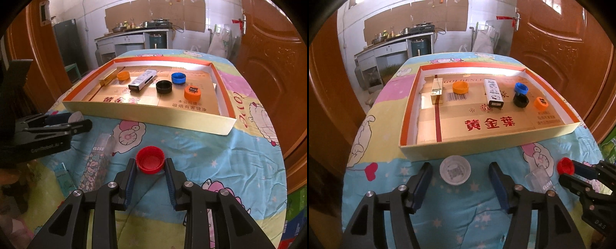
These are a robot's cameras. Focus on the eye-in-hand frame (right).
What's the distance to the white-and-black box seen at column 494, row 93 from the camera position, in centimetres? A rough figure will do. 19cm.
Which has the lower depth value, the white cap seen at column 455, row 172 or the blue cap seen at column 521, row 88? The white cap.
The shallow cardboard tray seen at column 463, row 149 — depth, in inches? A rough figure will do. 5in.
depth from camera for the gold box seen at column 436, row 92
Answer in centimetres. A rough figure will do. 18cm.
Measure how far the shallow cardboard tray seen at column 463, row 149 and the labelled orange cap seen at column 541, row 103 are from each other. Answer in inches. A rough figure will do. 7in.
